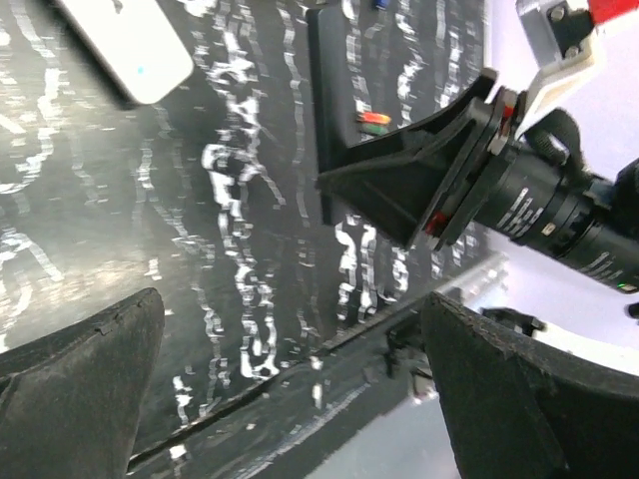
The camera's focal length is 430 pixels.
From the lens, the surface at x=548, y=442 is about 75 mm away.
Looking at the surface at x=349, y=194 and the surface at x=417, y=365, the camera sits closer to the surface at x=349, y=194.
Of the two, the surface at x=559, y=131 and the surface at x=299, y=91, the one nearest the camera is the surface at x=559, y=131.
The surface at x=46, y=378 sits 78 mm from the camera.
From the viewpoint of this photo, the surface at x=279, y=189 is 388 mm away.
